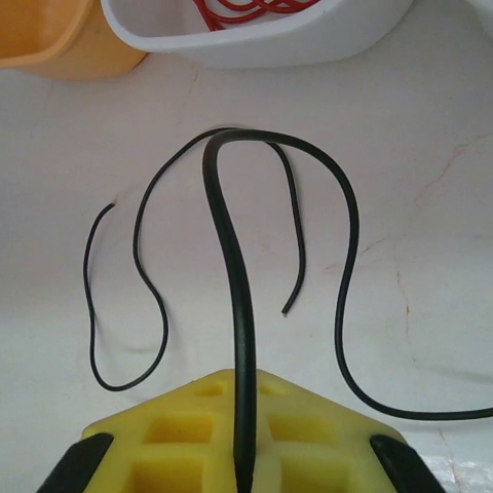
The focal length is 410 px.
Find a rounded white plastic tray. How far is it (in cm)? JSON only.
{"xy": [335, 30], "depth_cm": 16.1}
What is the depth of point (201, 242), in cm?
25.6
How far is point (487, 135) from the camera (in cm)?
17.1
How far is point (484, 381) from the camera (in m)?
0.17
